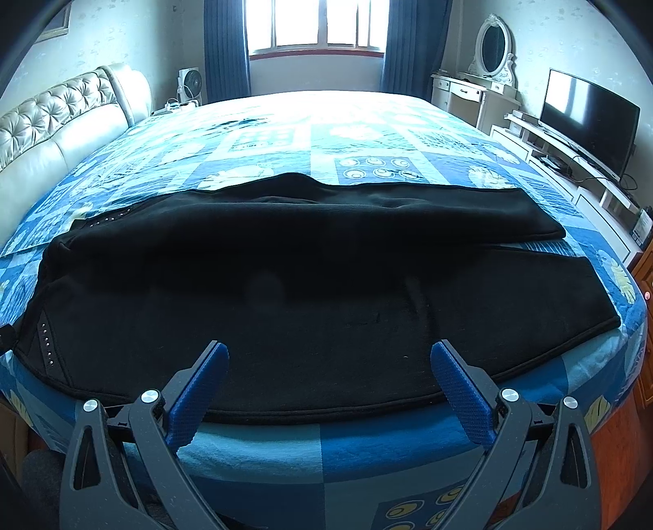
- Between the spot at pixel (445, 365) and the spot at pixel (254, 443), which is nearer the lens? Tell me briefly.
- the spot at pixel (445, 365)
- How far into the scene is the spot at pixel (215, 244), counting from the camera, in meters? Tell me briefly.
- Around 0.21 meters.
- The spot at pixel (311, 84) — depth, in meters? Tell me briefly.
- Approximately 2.24 meters.
